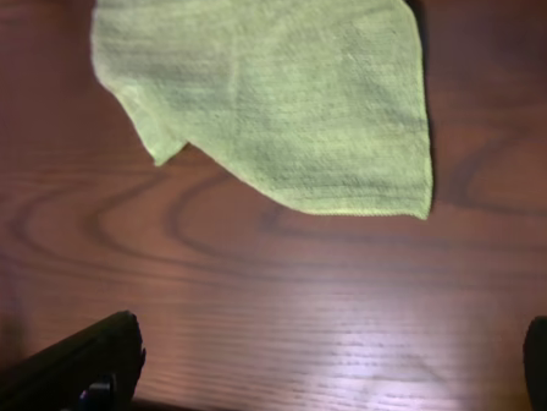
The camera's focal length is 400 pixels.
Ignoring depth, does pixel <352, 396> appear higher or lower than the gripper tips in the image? lower
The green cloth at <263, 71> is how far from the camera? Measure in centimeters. about 31.1 centimetres
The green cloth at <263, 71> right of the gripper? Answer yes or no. no
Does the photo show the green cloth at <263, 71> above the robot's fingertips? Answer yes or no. yes
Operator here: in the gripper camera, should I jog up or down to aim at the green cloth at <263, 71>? up
